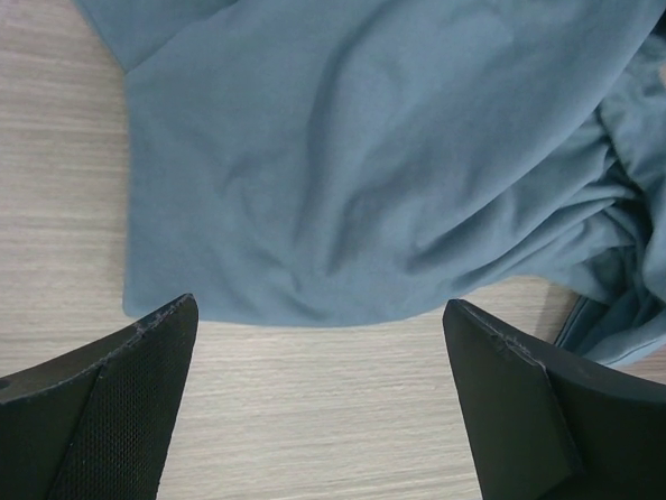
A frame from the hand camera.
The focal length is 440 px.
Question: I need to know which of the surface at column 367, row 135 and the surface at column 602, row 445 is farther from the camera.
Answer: The surface at column 367, row 135 is further away.

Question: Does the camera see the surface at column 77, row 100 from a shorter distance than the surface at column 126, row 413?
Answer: No.

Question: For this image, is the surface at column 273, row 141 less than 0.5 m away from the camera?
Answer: Yes.

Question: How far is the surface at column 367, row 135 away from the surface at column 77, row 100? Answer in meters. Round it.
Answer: Straight line: 0.15 m.

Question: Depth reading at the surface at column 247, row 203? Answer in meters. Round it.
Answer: 0.25 m from the camera.

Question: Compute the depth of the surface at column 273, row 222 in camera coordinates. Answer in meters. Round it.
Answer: Around 0.26 m.

